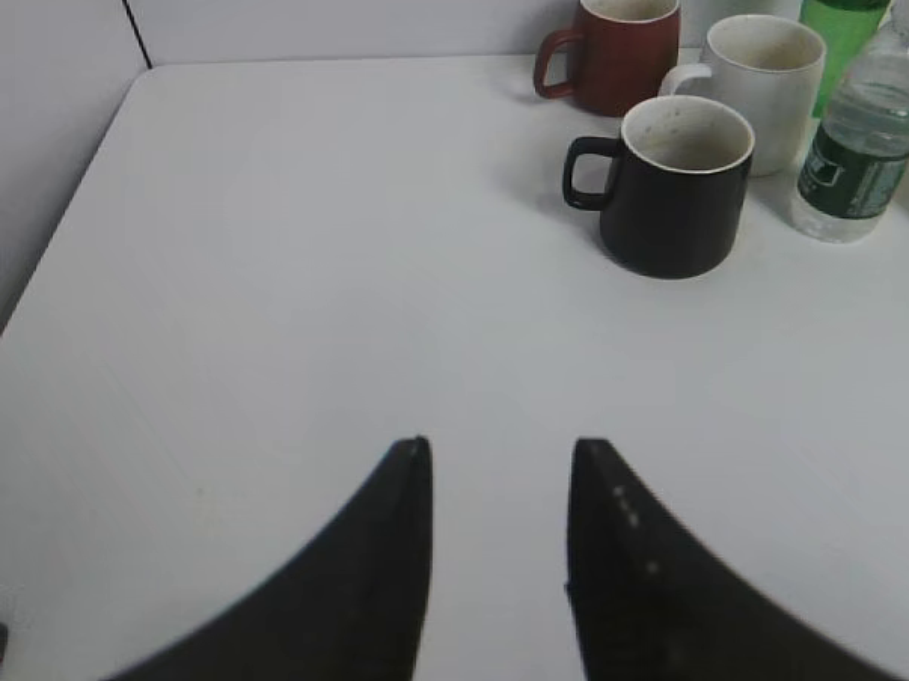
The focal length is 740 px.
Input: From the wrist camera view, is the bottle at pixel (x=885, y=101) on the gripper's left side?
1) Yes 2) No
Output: 2
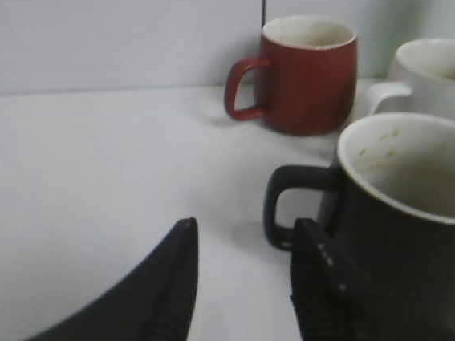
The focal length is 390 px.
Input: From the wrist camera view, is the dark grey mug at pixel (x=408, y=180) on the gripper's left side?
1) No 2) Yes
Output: 1
